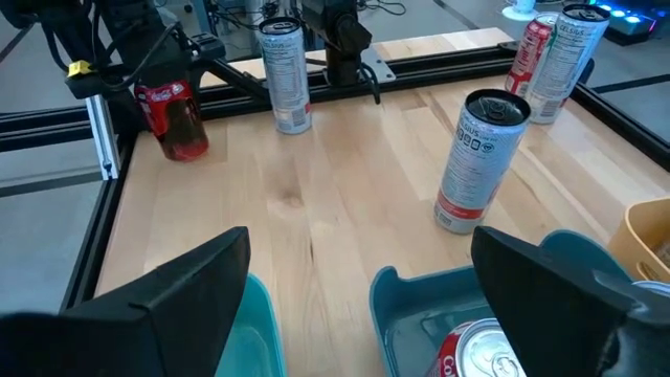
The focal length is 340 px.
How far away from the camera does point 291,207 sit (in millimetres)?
429

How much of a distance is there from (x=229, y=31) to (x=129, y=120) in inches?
90.13

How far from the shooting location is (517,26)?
107.58 inches

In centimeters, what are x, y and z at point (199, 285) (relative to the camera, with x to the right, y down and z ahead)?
(-2.8, 2.1, 7.1)

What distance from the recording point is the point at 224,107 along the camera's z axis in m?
0.56

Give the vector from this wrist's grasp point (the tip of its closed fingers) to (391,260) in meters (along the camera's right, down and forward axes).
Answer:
(0.052, 0.061, 0.263)

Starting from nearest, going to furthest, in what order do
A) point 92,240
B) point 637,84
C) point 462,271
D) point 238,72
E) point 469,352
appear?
1. point 469,352
2. point 462,271
3. point 92,240
4. point 238,72
5. point 637,84

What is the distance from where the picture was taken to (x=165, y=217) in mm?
426

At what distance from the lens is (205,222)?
1.368 ft

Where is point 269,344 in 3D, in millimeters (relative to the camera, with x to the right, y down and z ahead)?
(-57, 140, 301)

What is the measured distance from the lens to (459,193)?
34.9cm

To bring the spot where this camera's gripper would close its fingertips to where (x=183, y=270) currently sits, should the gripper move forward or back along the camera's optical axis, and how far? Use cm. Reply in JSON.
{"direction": "back", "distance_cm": 3.7}

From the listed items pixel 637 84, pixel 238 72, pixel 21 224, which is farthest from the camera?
pixel 637 84

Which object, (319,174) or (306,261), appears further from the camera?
(319,174)

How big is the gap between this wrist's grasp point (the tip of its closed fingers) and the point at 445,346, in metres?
0.14

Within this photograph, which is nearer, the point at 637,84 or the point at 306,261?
the point at 306,261

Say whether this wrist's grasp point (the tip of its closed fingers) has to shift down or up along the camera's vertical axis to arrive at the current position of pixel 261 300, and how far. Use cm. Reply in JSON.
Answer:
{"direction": "down", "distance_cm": 7.5}

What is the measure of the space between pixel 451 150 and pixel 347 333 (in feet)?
0.67

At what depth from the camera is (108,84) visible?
379 mm

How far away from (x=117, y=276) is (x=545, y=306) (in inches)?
16.43

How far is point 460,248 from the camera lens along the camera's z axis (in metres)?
0.38

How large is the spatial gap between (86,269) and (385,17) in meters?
3.13

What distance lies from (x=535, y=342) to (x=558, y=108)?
0.54m

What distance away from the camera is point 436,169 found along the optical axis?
46.8cm

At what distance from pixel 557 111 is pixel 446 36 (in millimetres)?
344

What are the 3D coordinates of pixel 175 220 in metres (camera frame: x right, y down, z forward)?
(-0.198, 0.041, 0.421)

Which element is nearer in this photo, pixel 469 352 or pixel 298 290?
pixel 469 352
